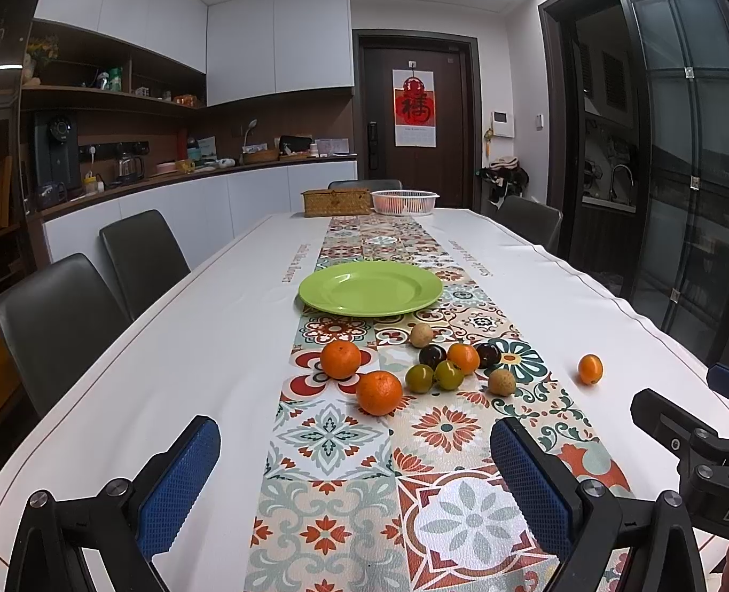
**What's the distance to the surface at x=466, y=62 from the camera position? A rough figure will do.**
roughly 2.11 metres

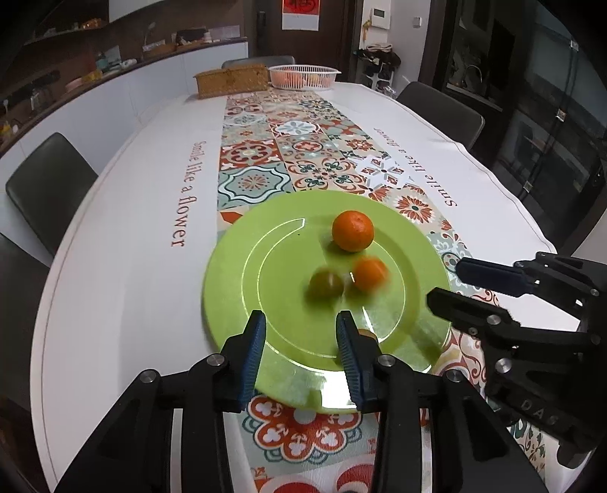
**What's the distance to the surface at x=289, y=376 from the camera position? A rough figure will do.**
roughly 0.15 metres

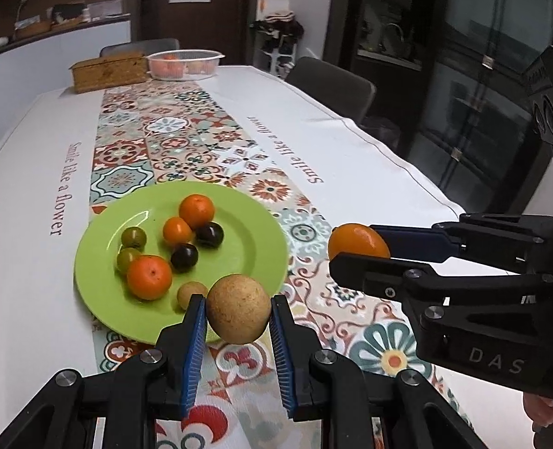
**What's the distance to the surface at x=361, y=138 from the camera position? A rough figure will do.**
roughly 0.62 metres

